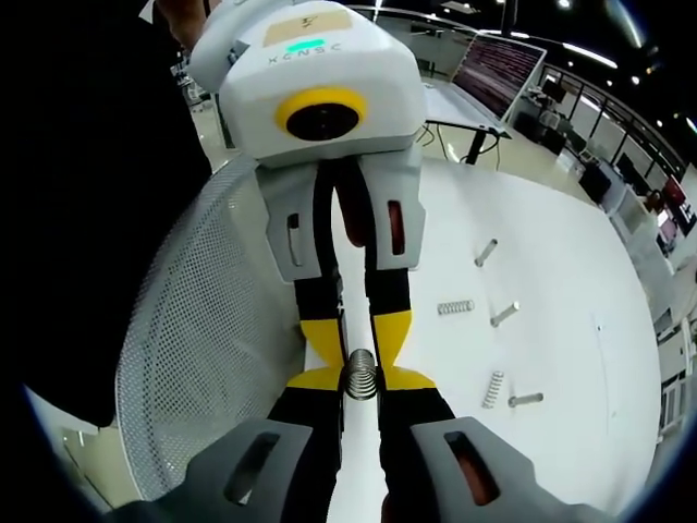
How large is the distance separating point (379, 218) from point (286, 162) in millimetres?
52

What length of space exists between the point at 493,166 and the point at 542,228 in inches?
89.88

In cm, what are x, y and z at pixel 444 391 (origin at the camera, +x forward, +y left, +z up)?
(23.6, -10.6, -15.1)

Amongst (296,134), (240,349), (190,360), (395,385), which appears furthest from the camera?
(240,349)

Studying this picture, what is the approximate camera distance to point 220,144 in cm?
205.2

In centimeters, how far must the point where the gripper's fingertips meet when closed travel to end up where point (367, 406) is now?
13.9

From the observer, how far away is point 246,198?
24.0 cm

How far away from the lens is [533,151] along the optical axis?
2.73 m

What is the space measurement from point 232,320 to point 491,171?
0.69 m

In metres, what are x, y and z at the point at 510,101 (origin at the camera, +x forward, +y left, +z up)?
(0.313, -0.324, 0.349)

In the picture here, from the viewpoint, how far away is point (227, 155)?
1.89 m

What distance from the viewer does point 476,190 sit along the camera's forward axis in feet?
1.53

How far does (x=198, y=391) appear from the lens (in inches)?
7.00

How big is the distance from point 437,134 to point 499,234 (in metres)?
2.59

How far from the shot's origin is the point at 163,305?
149mm

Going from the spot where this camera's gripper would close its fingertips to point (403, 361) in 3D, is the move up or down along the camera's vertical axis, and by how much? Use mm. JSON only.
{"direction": "down", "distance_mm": 52}

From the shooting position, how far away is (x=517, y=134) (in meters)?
3.12

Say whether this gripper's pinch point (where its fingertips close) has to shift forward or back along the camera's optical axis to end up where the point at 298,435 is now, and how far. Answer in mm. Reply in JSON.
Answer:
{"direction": "back", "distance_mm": 74}

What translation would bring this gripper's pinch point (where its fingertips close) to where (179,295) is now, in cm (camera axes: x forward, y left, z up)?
(4.3, 17.2, 3.4)

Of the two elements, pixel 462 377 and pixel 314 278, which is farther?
pixel 462 377

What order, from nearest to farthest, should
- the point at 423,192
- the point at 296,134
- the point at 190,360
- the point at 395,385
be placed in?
the point at 296,134
the point at 395,385
the point at 190,360
the point at 423,192

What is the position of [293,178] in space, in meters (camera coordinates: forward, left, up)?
(0.105, 0.032, 0.044)

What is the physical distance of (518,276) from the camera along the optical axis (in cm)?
33.7

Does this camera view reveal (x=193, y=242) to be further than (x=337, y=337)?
Yes

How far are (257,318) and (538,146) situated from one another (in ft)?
17.01

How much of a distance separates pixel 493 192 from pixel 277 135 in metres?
0.56

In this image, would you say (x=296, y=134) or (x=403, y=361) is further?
(x=403, y=361)
